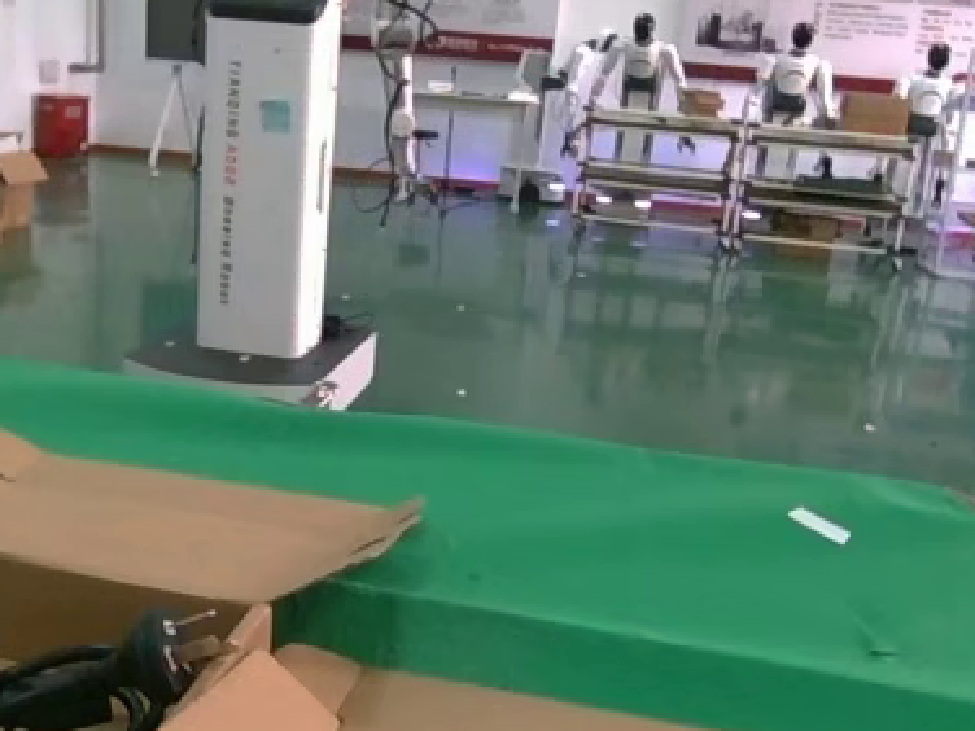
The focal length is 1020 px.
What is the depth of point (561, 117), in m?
6.32
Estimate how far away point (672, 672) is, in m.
0.48
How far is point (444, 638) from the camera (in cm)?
50.0
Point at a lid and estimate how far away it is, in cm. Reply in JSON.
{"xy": [156, 530], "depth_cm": 55.0}
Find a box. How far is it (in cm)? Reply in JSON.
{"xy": [872, 115], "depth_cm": 583.3}
